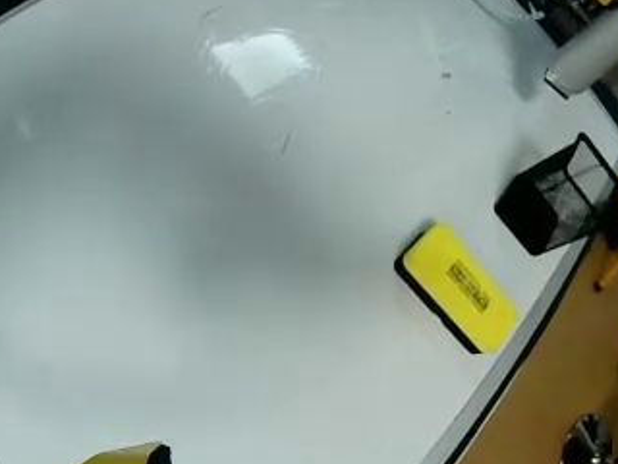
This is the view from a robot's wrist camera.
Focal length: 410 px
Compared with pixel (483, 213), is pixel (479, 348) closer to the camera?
yep

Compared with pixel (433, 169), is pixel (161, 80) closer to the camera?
yep

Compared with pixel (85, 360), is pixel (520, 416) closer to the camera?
nope

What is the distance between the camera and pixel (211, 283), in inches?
10.8 inches

